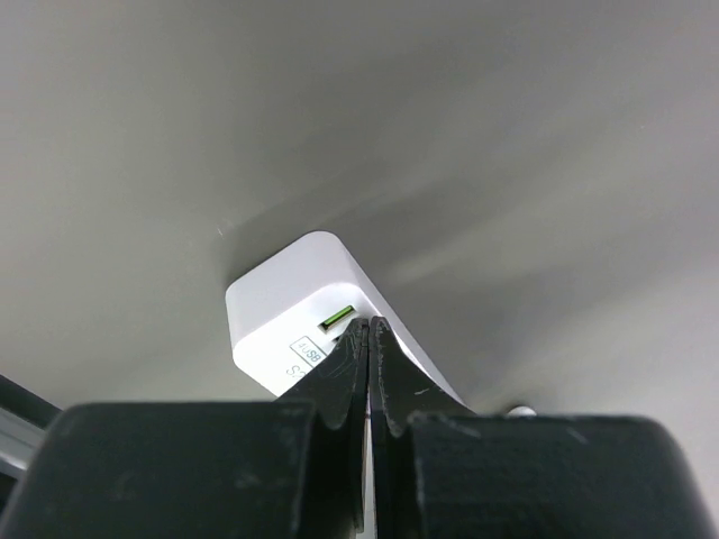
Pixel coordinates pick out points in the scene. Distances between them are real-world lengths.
straight-line distance pixel (393, 208) to pixel (45, 126) = 10.7 cm
pixel (593, 206) camera depth = 17.8 cm
Euclidean distance pixel (460, 518) to pixel (424, 494) = 0.3 cm
distance pixel (593, 206) to pixel (616, 238) = 2.7 cm
pixel (393, 208) distance from lens = 15.9 cm
depth of pixel (460, 518) = 2.9 cm
pixel (616, 238) depth estimate = 19.4 cm
